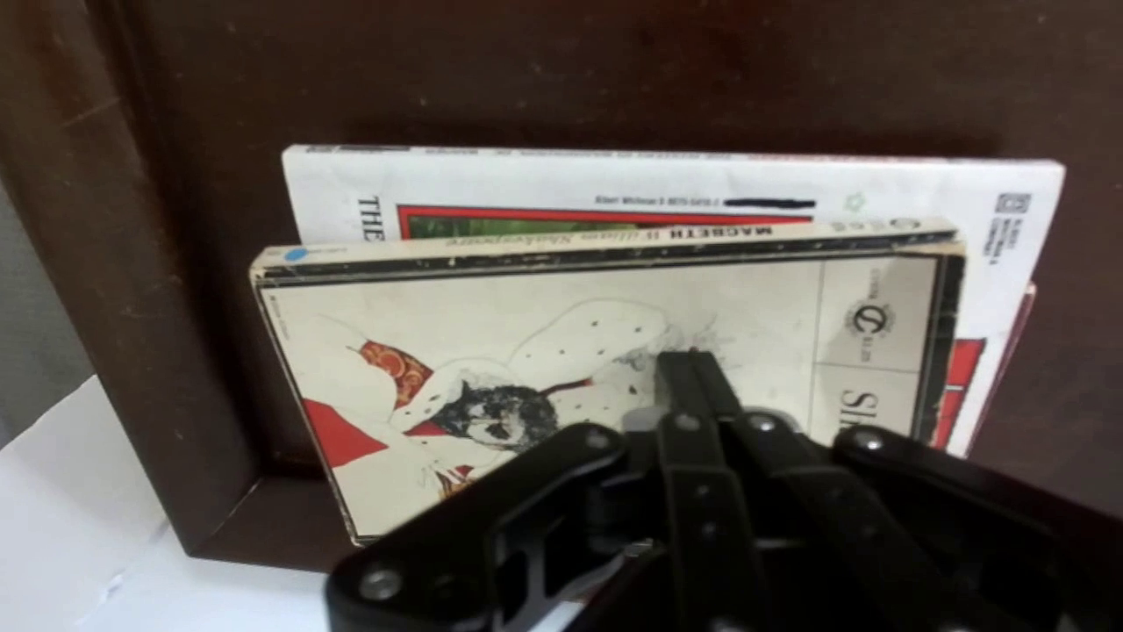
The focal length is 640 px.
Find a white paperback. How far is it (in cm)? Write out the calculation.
Location: (466, 343)
Edges: (295, 395), (949, 358)
Span in the image = sqrt((949 - 295)**2 + (395 - 358)**2) = 655 px
True span ~ 17.4 cm
Depth = focal length * true span / span in the image = 640 * 17.4 / 655 = 17.0 cm
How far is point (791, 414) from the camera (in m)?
0.176
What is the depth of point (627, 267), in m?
0.156
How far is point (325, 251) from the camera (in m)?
0.165
